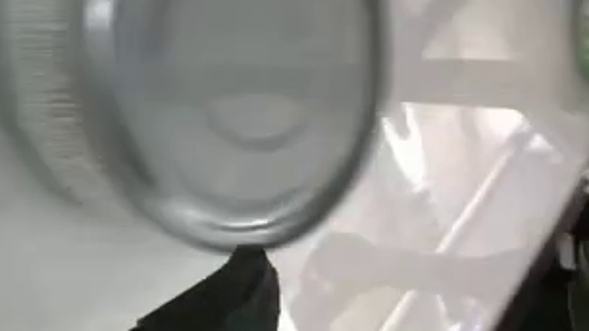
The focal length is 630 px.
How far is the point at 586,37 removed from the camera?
34.0 centimetres

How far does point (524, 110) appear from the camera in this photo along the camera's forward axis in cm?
30.5

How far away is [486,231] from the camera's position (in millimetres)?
288

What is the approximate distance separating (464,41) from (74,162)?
0.568ft

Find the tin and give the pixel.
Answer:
(208, 39)

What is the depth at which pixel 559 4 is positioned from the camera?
323 millimetres

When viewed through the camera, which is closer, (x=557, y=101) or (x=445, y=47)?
(x=445, y=47)

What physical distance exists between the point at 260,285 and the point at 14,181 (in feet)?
0.210

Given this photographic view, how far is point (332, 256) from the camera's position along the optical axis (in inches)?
8.08

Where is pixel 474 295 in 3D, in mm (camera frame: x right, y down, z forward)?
(86, 62, 288)

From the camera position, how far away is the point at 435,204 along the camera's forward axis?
0.824ft

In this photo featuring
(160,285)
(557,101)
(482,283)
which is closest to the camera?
(160,285)

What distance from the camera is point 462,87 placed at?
256 mm

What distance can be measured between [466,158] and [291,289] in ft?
0.375

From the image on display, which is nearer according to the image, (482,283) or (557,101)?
(482,283)

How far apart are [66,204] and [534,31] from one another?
0.249 meters

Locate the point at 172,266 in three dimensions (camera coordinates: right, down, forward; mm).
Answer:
(-30, 25, 159)

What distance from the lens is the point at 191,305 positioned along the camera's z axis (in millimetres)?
83
